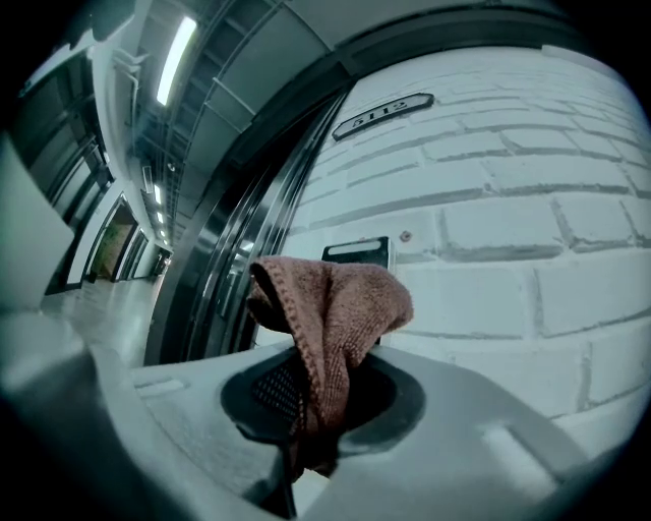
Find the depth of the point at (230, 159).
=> 190.4 cm
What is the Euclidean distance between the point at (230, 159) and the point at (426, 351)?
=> 288.7 cm
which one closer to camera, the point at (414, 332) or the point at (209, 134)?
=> the point at (414, 332)
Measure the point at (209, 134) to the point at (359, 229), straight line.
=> 253.8 cm
